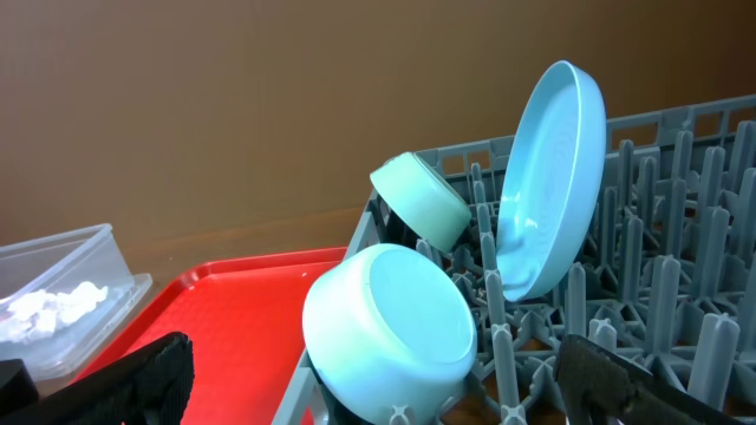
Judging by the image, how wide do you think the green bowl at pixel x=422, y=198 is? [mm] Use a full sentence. Width-wise, the green bowl at pixel x=422, y=198 comes in at 56 mm.
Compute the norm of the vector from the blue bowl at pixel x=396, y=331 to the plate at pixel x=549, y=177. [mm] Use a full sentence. The actual distance between the blue bowl at pixel x=396, y=331 and the plate is close to 210 mm.
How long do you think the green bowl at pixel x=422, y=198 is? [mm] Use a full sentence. The real-world length of the green bowl at pixel x=422, y=198 comes to approximately 102 mm.
